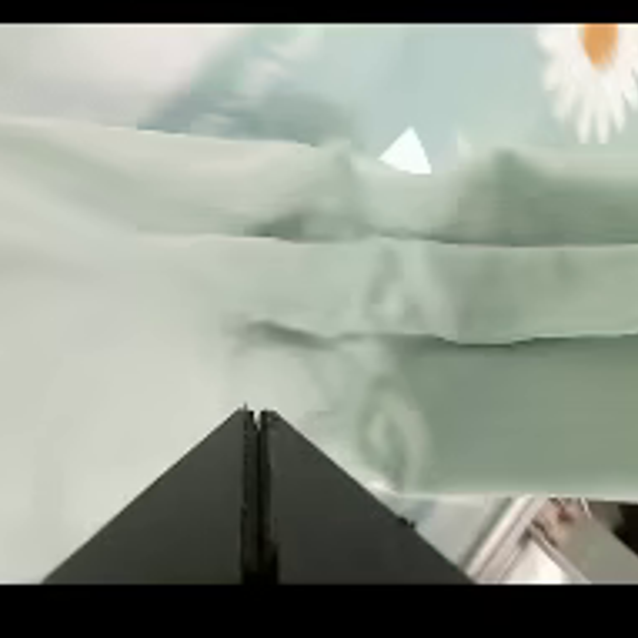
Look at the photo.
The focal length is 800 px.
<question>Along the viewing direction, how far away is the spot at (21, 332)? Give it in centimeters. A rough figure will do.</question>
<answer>approx. 28 centimetres</answer>
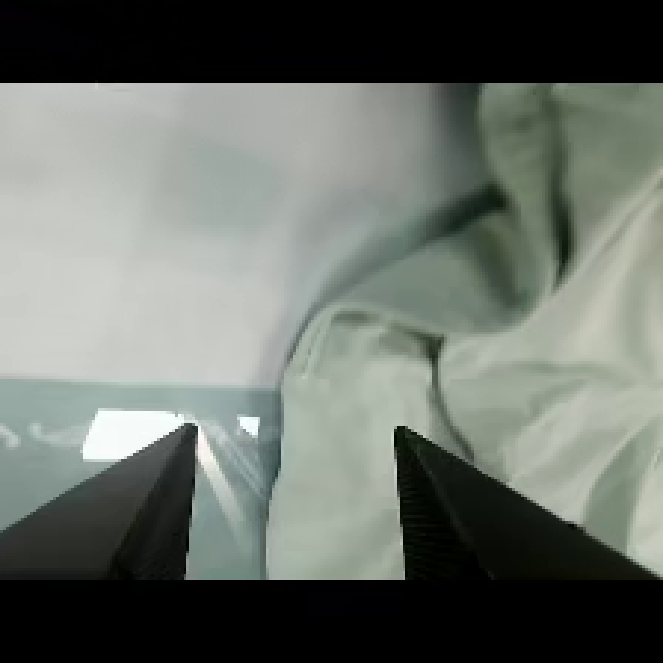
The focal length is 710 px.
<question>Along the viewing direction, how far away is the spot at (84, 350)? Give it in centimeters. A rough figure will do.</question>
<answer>approx. 20 centimetres</answer>
